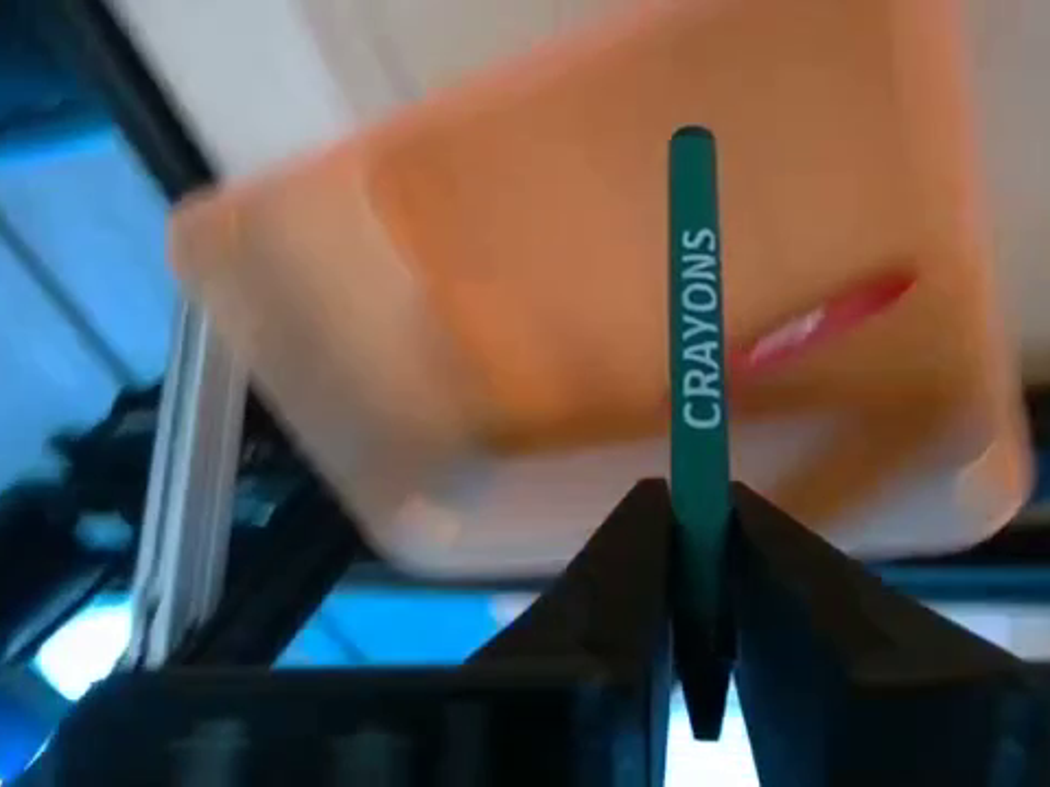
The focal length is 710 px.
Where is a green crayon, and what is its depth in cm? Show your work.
Pixel: (696, 329)
Endpoints: (694, 127), (704, 737)
Size in the image = √((704 − 694)² + (737 − 127)²) = 610 px
Real size ≈ 8.4 cm
Depth = focal length × real size ÷ size in the image = 710 × 8.4 ÷ 610 = 9.8 cm
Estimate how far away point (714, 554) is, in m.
0.089
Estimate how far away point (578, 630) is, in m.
0.062
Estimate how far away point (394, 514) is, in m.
0.229
